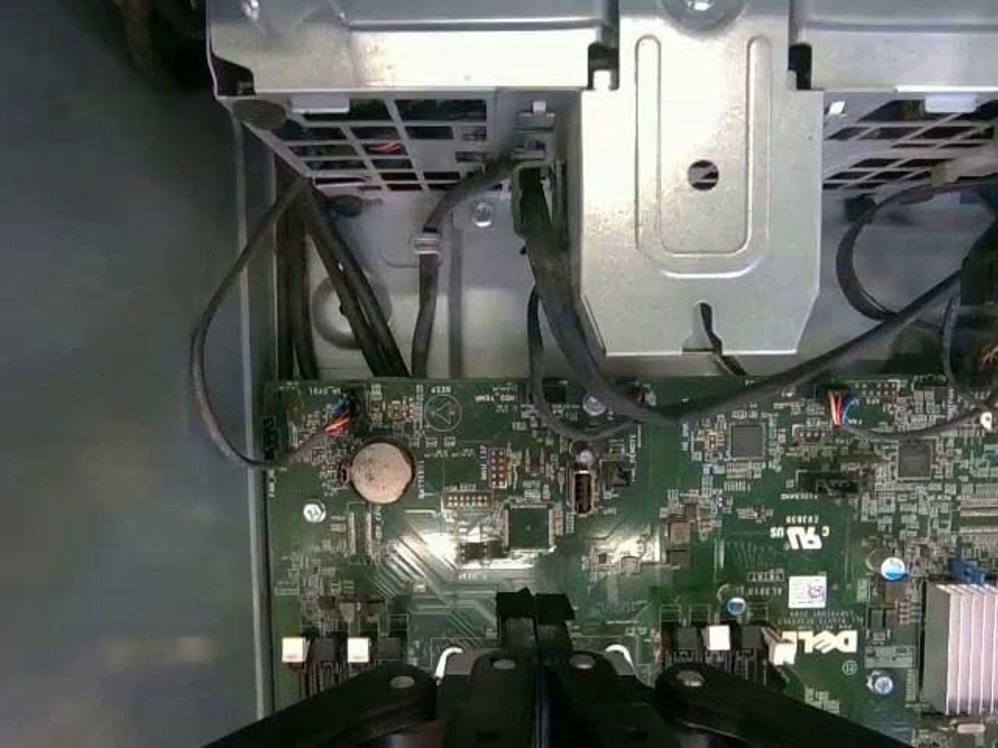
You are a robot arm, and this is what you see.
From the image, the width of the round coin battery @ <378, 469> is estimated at 22 millimeters.
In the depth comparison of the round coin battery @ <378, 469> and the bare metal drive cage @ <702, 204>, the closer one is the bare metal drive cage.
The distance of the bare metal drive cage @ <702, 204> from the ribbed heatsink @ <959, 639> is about 188 millimeters.
